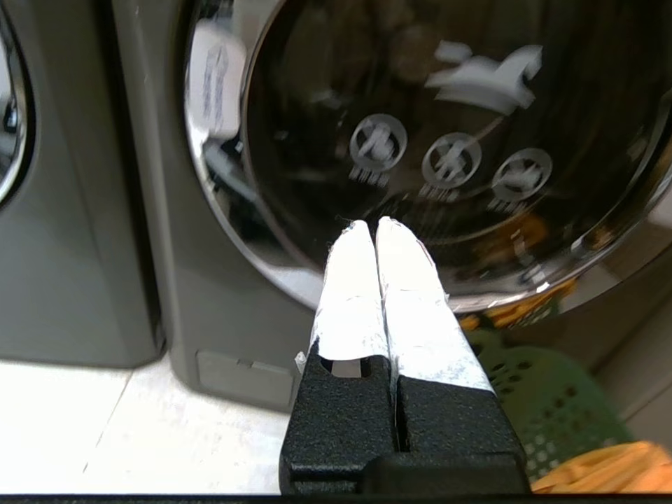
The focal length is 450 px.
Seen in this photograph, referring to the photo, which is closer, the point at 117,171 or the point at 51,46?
the point at 51,46

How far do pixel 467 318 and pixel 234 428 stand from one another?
1.488ft

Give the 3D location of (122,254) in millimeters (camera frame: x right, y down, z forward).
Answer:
(-299, 3, 641)

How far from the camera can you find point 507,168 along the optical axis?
0.46 meters

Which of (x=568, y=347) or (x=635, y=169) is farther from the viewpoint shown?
(x=568, y=347)

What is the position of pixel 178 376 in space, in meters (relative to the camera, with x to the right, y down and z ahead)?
(-0.279, 0.218, 0.807)

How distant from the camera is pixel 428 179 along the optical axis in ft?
1.54

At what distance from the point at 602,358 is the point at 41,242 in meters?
0.82

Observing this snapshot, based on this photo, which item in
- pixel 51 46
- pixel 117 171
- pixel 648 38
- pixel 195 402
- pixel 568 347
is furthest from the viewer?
pixel 195 402

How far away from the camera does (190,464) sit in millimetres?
729

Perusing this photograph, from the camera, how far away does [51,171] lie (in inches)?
20.95

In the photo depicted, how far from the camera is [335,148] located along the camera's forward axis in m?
0.46

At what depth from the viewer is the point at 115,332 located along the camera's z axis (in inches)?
29.39

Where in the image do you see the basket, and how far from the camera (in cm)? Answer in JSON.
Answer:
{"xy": [537, 398], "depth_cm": 67.9}

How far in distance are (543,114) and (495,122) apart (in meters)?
0.04

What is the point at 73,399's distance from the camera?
0.78 metres

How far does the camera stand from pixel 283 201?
49.9 cm

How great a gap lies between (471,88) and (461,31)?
0.05m
